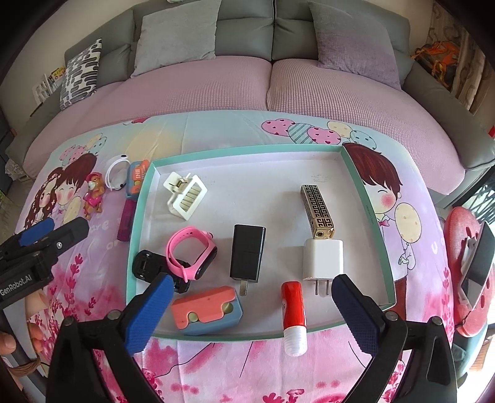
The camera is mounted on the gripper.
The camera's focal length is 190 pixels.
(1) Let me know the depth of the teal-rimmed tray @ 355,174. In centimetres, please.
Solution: approximately 23 cm
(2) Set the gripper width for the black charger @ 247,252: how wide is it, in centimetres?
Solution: approximately 3 cm
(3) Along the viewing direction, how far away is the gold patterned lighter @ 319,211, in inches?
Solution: approximately 8 in
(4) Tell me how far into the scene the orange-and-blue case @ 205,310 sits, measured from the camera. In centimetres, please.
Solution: approximately 17 cm
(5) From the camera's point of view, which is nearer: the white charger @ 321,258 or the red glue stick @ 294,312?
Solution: the red glue stick
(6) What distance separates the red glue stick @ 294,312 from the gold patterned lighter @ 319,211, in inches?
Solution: approximately 4 in
